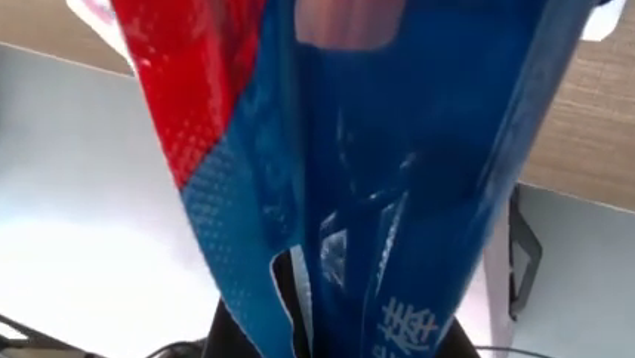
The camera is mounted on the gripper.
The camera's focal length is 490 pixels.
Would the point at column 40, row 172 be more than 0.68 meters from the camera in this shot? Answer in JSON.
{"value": true}
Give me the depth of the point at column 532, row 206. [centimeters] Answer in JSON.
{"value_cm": 106.4}
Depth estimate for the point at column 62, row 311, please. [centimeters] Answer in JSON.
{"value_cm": 176.6}
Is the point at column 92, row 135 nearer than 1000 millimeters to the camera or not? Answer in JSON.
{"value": false}
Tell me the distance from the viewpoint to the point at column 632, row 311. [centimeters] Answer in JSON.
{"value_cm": 104.9}
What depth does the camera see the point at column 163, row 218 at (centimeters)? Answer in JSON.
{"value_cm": 146.1}
